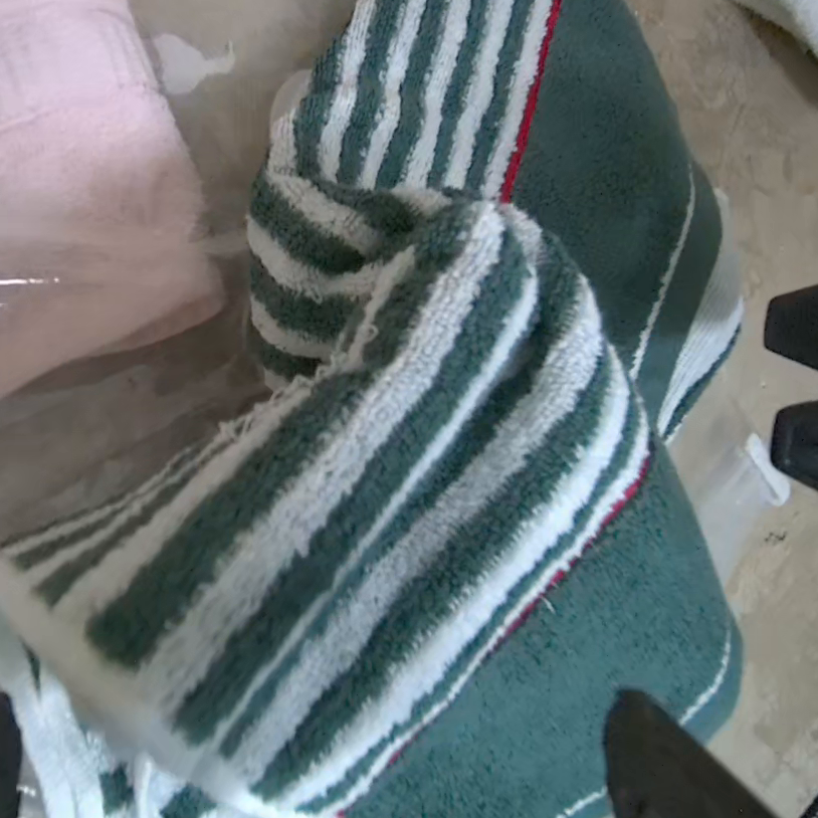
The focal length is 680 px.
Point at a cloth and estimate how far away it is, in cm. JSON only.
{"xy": [272, 622], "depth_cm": 12.3}
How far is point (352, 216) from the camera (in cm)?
16.9
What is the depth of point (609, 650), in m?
0.177
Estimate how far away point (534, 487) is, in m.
0.136
